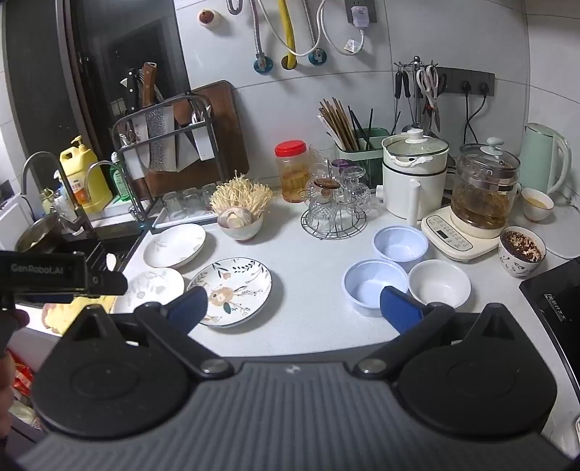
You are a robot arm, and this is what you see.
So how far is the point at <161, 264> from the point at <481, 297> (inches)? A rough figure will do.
29 in
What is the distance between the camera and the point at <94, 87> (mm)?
780 mm
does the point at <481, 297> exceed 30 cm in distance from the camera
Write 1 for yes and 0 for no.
1
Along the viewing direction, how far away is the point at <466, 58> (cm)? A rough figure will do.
62 cm
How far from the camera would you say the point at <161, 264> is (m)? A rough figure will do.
0.63 m
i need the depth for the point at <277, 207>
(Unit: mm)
784 mm
